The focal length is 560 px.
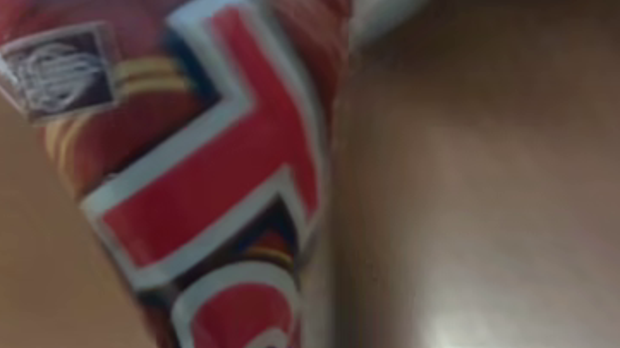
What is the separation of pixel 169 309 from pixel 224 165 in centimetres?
1.8

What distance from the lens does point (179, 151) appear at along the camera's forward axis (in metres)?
0.063

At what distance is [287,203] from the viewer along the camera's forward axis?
68 mm

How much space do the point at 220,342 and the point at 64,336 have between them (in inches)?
6.60

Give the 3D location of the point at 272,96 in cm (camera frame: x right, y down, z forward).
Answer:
(-0.5, -0.9, 6.7)

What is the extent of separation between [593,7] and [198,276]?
0.377 feet

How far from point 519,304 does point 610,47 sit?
64 millimetres

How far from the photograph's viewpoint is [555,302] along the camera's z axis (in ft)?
0.481

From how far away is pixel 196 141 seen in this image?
64mm

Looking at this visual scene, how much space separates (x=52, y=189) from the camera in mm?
192

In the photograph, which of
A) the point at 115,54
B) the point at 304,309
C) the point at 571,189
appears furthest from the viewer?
the point at 304,309

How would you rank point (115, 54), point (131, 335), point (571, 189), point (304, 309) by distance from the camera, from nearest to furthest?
point (115, 54)
point (571, 189)
point (304, 309)
point (131, 335)

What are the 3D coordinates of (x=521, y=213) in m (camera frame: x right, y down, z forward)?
(0.051, 0.010, 0.145)

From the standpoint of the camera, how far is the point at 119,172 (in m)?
0.061

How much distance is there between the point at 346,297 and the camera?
0.162 m

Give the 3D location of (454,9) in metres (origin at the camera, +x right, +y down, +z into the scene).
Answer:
(0.034, -0.039, 0.143)

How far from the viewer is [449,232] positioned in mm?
151

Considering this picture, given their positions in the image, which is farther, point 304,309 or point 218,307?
point 304,309

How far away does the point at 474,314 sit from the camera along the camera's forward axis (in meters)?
0.152

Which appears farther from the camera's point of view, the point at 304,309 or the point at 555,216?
the point at 304,309

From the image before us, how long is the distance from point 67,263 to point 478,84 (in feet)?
0.490

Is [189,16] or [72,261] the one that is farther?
[72,261]
